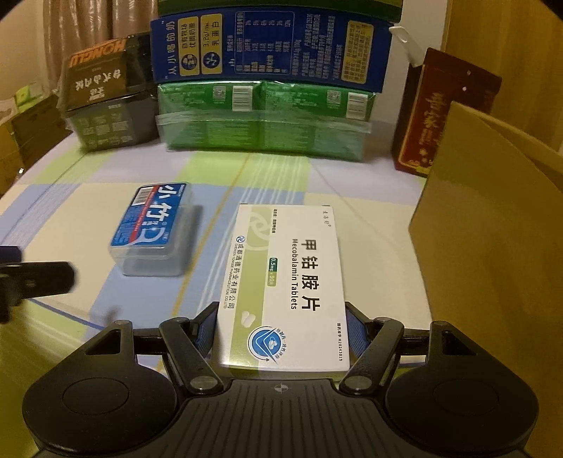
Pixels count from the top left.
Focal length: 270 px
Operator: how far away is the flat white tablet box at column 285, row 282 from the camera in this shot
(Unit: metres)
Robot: 0.138 metres.
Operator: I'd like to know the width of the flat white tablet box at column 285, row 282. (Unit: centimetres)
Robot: 6.4 centimetres.
